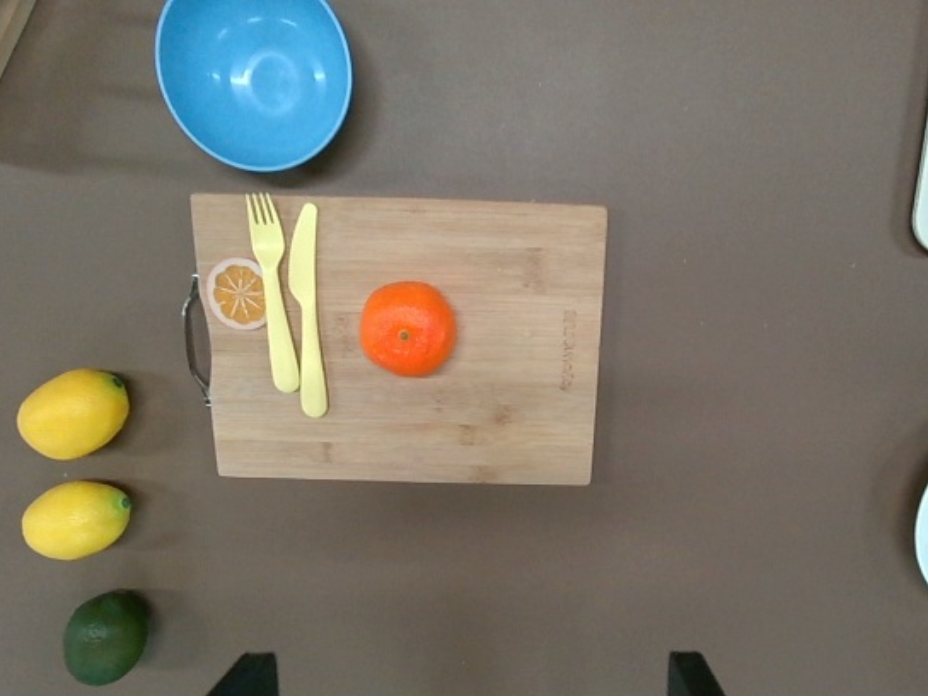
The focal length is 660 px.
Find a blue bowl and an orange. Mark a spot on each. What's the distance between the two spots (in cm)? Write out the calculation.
Blue bowl: pixel (256, 72), depth ≈ 49.3 cm
Orange: pixel (406, 319), depth ≈ 48.9 cm
Difference across the image ≈ 22.0 cm
Depth difference = 49.3 - 48.9 = 0.4 cm
Total distance = √(difference across the image² + depth difference²) = √(22.0² + 0.4²) = 22.0 cm
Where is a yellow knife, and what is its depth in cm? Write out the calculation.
Location: (301, 263)
Opposite edges: (300, 211), (312, 417)
Size in the image = √((312 - 300)² + (417 - 211)²) = 206 px
True size ≈ 16.8 cm
Distance from the camera = focal length × true size / size in the image = 660 × 16.8 / 206 = 53.8 cm
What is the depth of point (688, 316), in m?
0.563
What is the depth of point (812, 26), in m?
0.504
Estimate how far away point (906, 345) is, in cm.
57.4
